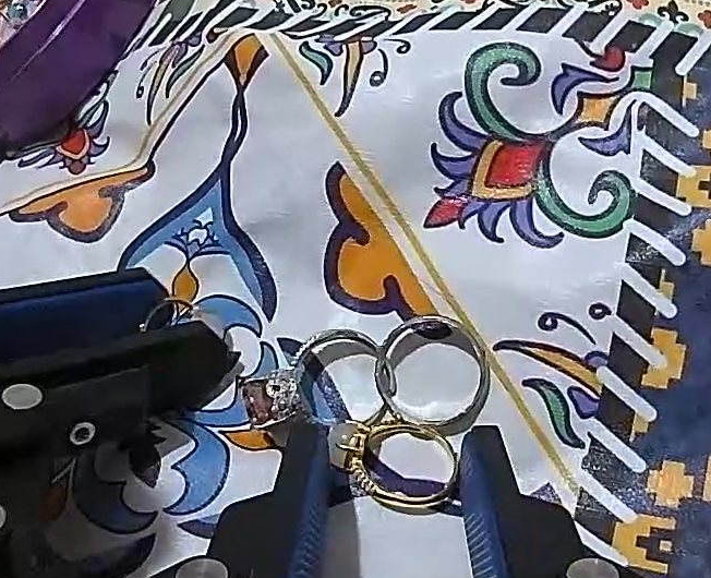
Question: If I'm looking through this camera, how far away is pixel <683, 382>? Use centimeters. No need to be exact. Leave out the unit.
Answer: 12

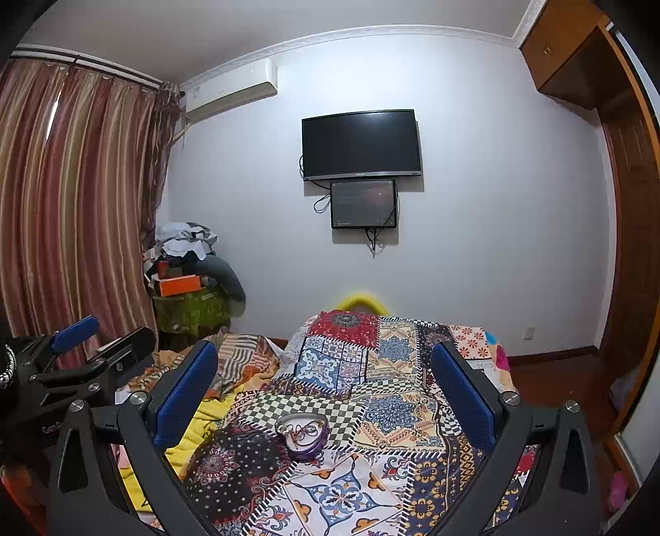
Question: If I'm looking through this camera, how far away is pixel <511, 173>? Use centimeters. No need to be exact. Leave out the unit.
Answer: 120

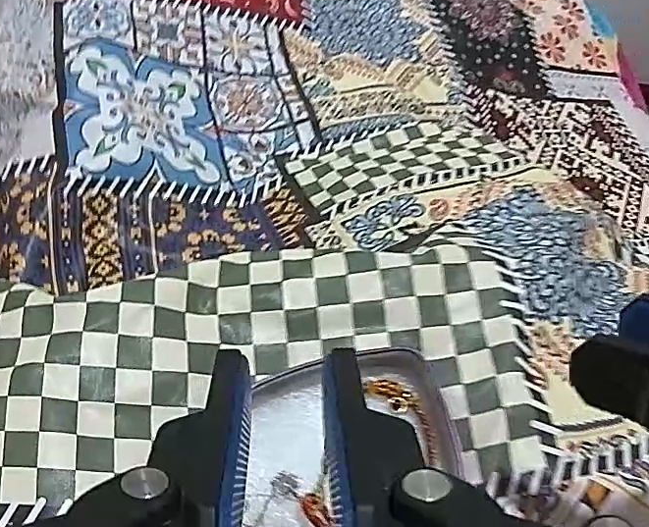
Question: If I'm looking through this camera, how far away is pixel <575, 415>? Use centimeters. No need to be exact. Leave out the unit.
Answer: 25

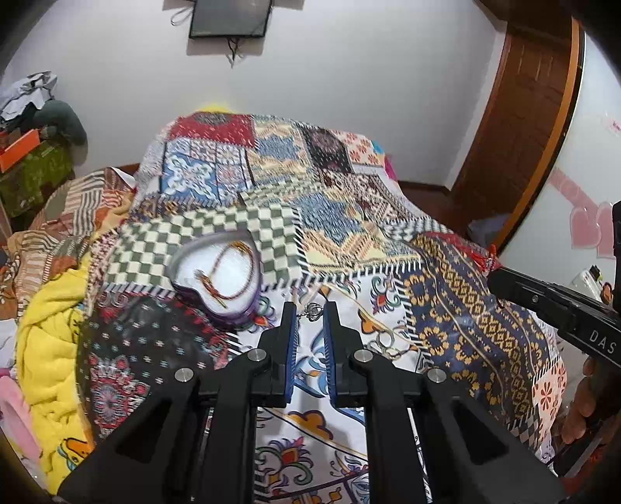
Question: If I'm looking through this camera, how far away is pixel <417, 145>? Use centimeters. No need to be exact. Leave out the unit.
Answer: 168

